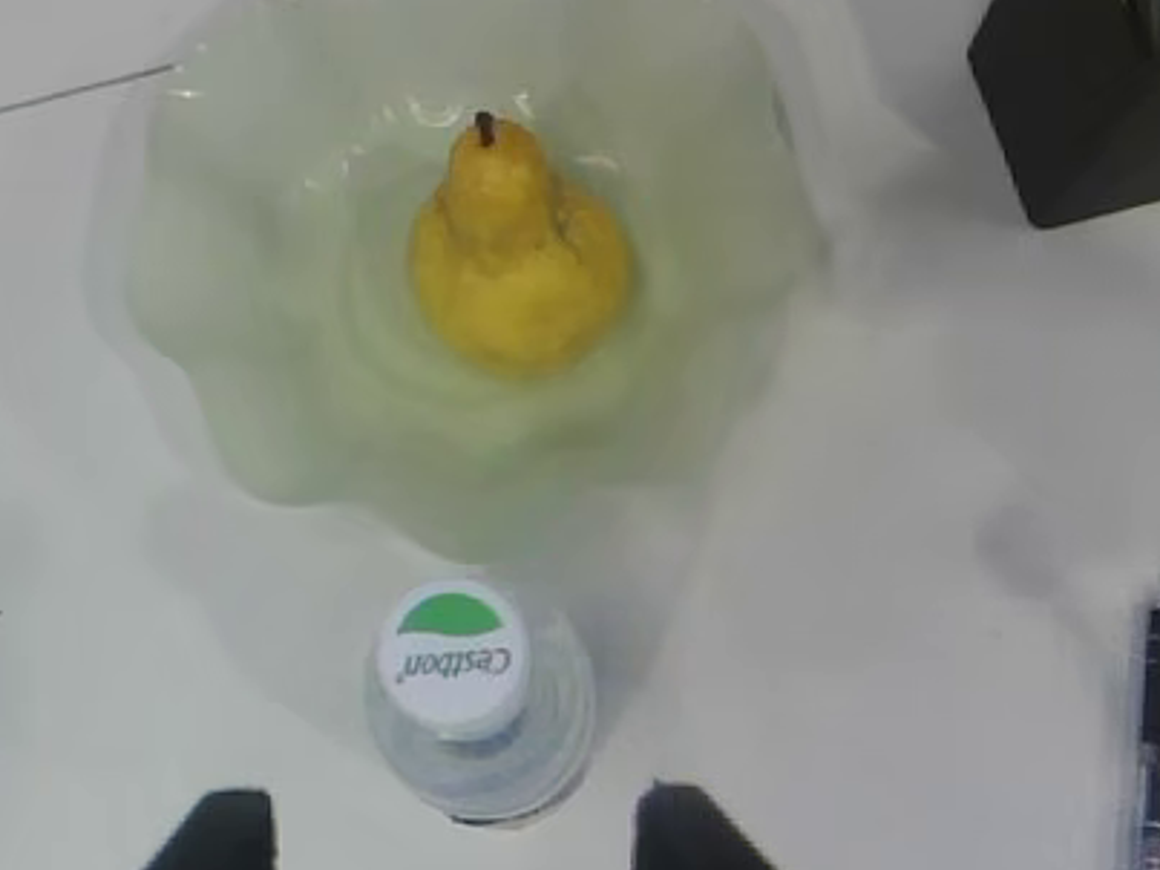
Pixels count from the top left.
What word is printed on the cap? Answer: Cestbon
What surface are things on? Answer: A plain white surface
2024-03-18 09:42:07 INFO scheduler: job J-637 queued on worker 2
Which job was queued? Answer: J-637
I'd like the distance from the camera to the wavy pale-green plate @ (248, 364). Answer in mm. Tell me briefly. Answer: Estimated at 464 mm.
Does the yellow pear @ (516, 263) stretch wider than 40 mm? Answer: Yes.
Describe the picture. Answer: A yellow pear sits in a wavy-edged pale green dish on a white surface, with a capped clear bottle in front of it and a black object in the top right corner.
